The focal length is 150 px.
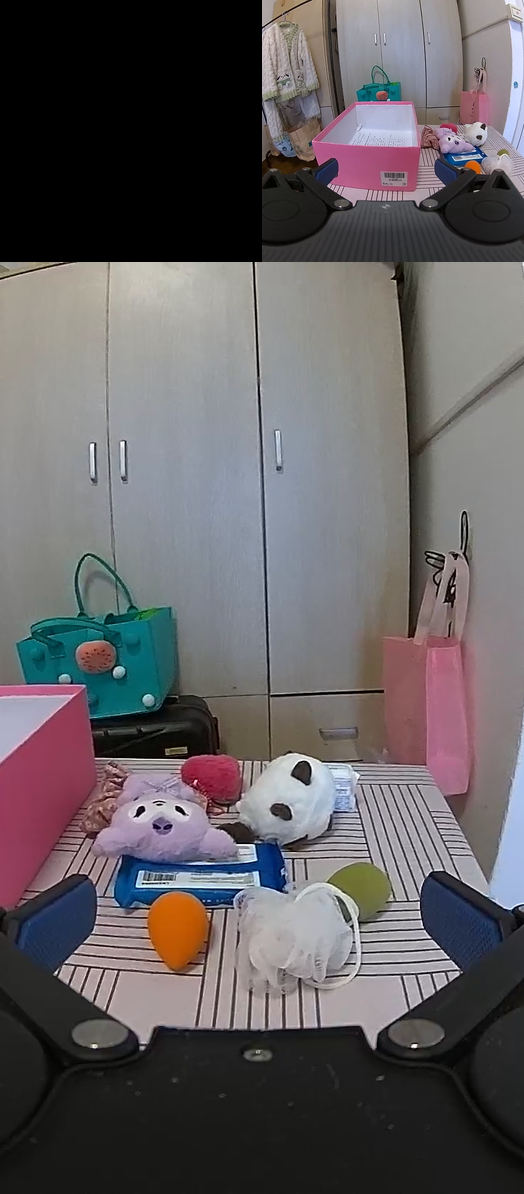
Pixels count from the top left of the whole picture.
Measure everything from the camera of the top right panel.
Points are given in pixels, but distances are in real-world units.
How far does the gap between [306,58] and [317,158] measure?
45.05 inches

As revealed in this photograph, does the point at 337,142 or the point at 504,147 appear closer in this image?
the point at 337,142

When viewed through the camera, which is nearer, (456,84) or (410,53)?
(410,53)

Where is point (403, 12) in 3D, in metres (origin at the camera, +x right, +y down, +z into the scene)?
(0.096, -0.936, 0.921)

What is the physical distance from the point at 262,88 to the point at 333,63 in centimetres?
68.8

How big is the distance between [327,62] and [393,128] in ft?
3.48

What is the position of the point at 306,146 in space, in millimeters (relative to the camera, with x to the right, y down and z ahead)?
(-739, 145, 1144)

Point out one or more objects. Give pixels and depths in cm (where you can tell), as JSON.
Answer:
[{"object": "white mesh puff", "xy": [497, 163]}, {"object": "open pink box", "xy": [367, 163], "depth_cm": 26.1}, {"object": "blue wipes pack", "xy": [466, 156], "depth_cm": 36.1}, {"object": "orange sponge egg", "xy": [473, 167]}, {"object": "floral scrunchie", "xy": [428, 136], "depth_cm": 43.6}, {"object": "purple plush", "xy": [453, 144], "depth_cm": 36.0}]

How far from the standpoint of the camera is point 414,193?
0.934 ft

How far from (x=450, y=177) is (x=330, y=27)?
4.957ft

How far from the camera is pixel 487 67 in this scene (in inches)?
30.60

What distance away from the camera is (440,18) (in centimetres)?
94.0

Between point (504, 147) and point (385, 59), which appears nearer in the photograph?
point (504, 147)

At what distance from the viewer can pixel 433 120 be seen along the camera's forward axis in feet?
4.35

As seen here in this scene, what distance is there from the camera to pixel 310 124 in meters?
1.20

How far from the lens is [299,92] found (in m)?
1.00

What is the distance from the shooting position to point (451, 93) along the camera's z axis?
4.008 feet

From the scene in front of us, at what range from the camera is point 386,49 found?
41.54 inches
